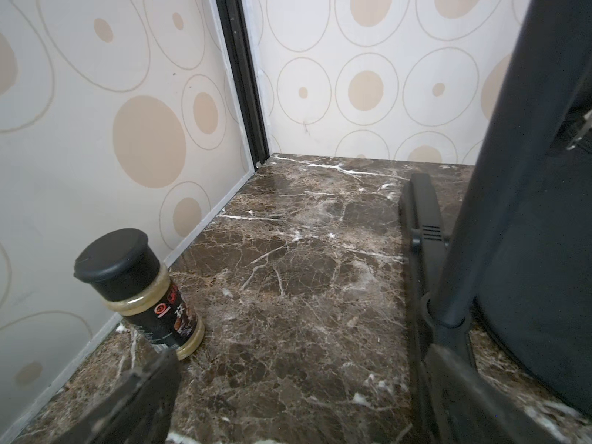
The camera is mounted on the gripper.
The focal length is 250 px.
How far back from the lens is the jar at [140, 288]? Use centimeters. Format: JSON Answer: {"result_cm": 16.3}
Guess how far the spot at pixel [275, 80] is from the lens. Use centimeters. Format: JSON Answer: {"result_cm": 45.4}
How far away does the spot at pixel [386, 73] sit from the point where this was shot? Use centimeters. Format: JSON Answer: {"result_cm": 39.0}
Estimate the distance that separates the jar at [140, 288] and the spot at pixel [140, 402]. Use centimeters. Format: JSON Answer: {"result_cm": 10.4}
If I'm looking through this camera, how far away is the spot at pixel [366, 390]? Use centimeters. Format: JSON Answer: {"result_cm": 17.5}
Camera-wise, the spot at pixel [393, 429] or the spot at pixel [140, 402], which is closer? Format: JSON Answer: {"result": "spot at pixel [140, 402]"}
